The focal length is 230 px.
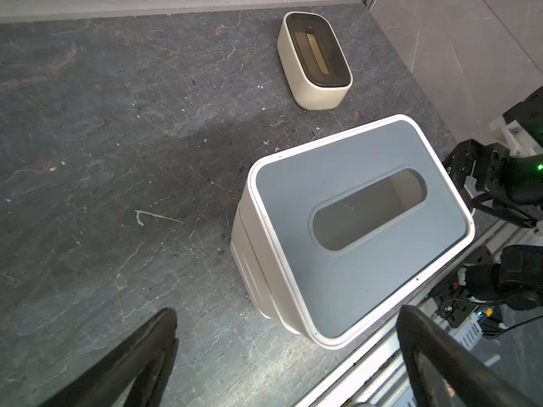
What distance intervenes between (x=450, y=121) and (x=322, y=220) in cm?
72.3

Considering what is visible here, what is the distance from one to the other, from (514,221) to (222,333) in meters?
0.41

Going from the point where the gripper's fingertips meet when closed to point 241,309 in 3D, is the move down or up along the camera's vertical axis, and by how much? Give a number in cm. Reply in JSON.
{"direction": "down", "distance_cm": 9.9}

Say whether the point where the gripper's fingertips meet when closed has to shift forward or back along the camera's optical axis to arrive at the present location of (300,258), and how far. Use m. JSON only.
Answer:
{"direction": "forward", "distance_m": 0.048}

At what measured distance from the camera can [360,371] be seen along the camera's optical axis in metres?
0.35

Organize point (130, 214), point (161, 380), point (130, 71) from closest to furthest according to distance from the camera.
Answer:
point (161, 380), point (130, 214), point (130, 71)

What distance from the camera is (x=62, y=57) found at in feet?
1.33

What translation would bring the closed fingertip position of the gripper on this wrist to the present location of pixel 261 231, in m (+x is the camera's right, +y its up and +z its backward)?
(-0.013, 0.030, -0.057)

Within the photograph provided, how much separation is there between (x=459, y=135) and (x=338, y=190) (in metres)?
0.70

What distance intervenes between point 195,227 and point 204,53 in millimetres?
343

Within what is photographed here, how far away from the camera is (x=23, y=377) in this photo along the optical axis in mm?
283

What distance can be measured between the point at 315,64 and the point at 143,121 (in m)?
0.34

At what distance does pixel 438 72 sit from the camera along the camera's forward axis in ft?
2.02

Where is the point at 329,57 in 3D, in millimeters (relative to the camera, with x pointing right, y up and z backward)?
(124, 289, -462)

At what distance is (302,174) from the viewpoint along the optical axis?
0.16 m

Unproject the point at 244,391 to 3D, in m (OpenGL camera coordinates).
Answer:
(-0.034, -0.236, -0.318)

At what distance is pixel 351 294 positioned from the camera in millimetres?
146

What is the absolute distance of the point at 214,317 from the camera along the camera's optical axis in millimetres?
337

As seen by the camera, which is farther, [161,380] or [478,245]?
[478,245]

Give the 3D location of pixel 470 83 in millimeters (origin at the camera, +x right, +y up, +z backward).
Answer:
(531, 299, -558)

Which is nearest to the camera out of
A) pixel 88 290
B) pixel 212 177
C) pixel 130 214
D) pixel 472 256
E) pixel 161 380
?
pixel 161 380

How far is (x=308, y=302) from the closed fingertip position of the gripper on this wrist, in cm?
4.5

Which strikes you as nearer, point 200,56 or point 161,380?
point 161,380

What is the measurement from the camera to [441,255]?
17.2cm

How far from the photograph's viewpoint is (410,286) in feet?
0.51

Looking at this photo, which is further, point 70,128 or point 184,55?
point 184,55

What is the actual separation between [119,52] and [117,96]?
0.303 feet
